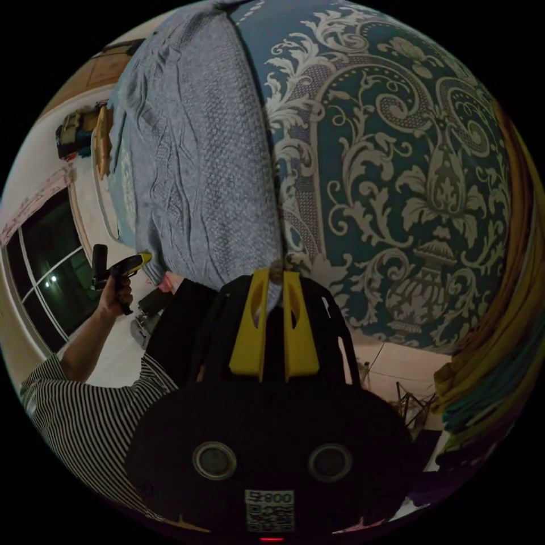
[INFO] pixel [344, 171] depth from viewpoint: 14 cm.
[INFO] pixel [291, 163] camera distance: 17 cm.
[INFO] sensor-to-pixel [313, 247] distance: 21 cm.
[INFO] pixel [317, 214] distance from viewpoint: 19 cm.
